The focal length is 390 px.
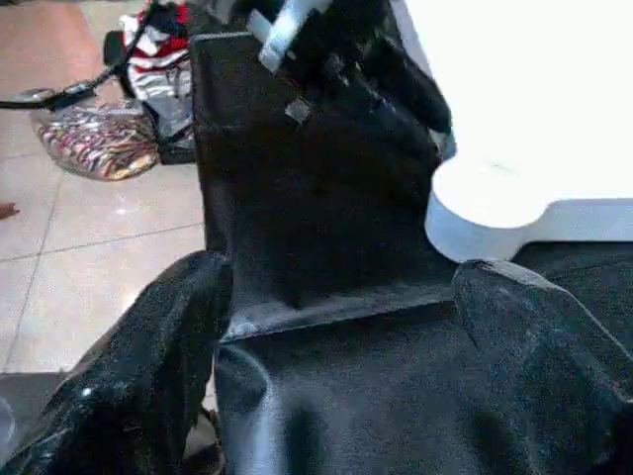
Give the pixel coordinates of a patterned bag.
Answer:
(99, 138)

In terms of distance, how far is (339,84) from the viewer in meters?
0.223

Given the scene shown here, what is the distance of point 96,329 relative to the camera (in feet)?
3.078

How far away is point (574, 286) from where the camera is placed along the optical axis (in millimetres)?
209

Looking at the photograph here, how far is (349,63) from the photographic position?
0.223 m
